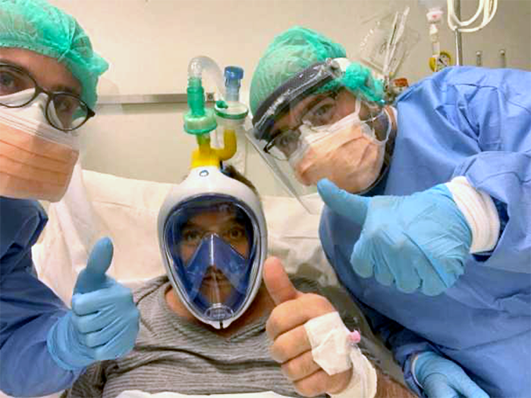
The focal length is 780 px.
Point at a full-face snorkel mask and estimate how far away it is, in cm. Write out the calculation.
Position in the image: (213, 245)
Edge pixels: (205, 166), (222, 327)
Apparent span = sqrt((222 - 205)^2 + (327 - 166)^2) = 162 px
Physical span: about 26.3 cm
Depth = focal length * physical span / apparent span = 780 * 26.3 / 162 = 126.6 cm
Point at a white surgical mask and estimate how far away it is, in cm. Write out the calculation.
Position in the image: (340, 154)
Edge pixels: (288, 159), (384, 151)
Apparent span = sqrt((384 - 288)^2 + (159 - 151)^2) = 96 px
Physical span: about 14.3 cm
Depth = focal length * physical span / apparent span = 780 * 14.3 / 96 = 116.2 cm
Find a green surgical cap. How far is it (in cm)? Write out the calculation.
Position in the image: (301, 58)
Edge pixels: (259, 61), (381, 84)
Apparent span = sqrt((381 - 259)^2 + (84 - 61)^2) = 124 px
Physical span: about 19.3 cm
Depth = focal length * physical span / apparent span = 780 * 19.3 / 124 = 121.4 cm
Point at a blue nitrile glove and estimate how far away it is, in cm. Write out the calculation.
Position in the image: (405, 237)
Edge pixels: (318, 190), (463, 261)
Apparent span = sqrt((463 - 318)^2 + (261 - 190)^2) = 161 px
Physical span: about 20.0 cm
Depth = focal length * physical span / apparent span = 780 * 20.0 / 161 = 96.9 cm
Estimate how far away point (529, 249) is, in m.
0.995
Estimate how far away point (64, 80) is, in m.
1.127
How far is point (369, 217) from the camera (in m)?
0.986
